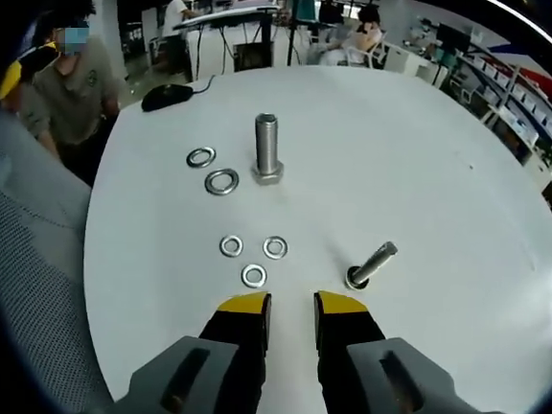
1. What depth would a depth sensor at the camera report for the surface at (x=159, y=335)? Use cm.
11.2 centimetres
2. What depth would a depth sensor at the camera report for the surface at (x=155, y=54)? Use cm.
266.3 centimetres
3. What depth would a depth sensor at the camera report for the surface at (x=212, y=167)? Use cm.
21.5 centimetres
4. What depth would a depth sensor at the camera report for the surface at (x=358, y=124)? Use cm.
28.1 centimetres
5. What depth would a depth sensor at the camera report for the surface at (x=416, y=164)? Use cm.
23.1 centimetres
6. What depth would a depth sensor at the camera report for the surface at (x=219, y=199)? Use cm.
18.9 centimetres
